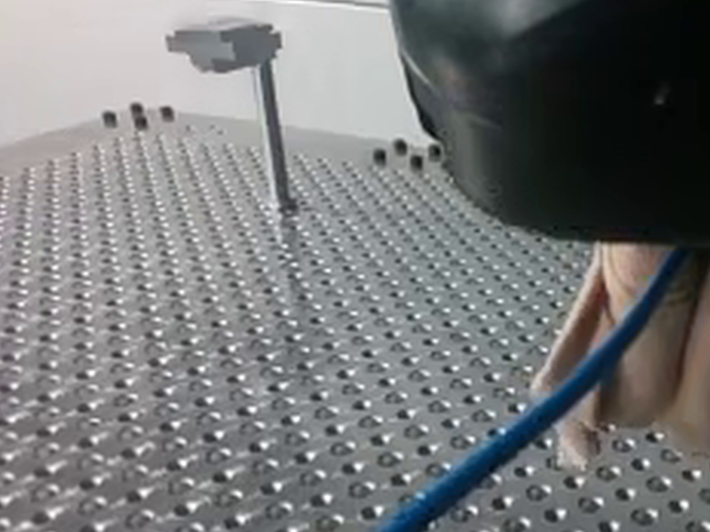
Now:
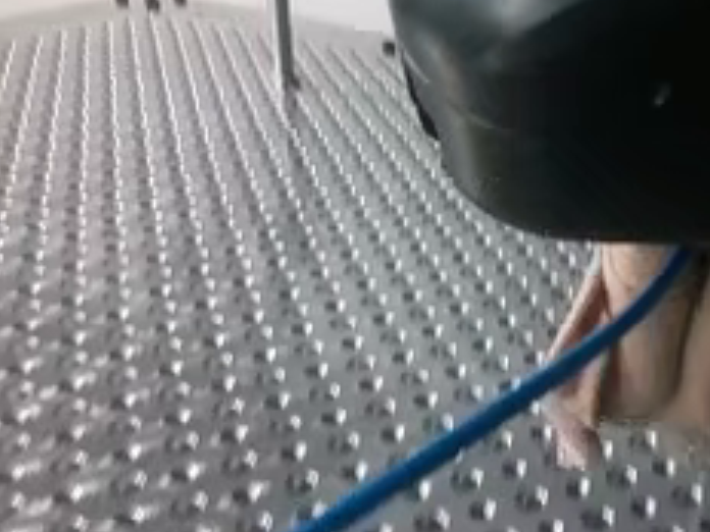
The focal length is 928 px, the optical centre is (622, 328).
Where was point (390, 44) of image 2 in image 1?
[381, 152]
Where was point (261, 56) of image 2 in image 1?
[250, 169]
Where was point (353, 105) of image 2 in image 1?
[348, 219]
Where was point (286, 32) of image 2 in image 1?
[278, 150]
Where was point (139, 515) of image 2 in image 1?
out of view
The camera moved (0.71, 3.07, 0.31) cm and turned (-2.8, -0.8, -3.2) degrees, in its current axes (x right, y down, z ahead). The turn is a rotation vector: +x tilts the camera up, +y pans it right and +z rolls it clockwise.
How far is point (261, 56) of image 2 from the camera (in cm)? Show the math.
Same point in image 1: (250, 169)
Lens distortion: small
Corrected for the turn = (250, 169) rotated by (2.8, 0.8, 3.2) degrees = (272, 103)
Parallax in y = 103 − 56 = 47 px
Pixels from centre = 103 − 328 = -225 px
Depth = (focal length × move down − pixels from centre × move ahead) / parallax = (928 × 3.07 − (-225) × 0.31) / 47 = (2848.96 − (-69.75)) / 47 = 2918.71 / 47 = 62.1 cm
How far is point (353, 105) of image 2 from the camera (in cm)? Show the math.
Same point in image 1: (348, 219)
Lens distortion: small
Corrected for the turn = (348, 219) rotated by (2.8, 0.8, 3.2) degrees = (368, 158)
Parallax in y = 158 − 105 = 53 px
Pixels from centre = 158 − 328 = -170 px
Depth = (focal length × move down − pixels from centre × move ahead) / parallax = (928 × 3.07 − (-170) × 0.31) / 53 = (2848.96 − (-52.7)) / 53 = 2901.66 / 53 = 54.7 cm
